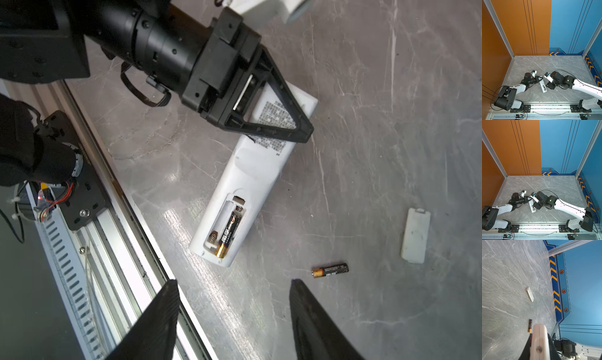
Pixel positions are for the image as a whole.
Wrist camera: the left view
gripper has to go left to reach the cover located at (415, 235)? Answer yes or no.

no

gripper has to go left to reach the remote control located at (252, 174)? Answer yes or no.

no

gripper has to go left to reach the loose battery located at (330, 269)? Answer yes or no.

no

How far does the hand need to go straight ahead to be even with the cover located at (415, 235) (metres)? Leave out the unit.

0.126

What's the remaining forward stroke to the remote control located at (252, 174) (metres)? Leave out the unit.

0.107

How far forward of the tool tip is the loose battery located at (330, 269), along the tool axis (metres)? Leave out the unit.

0.111

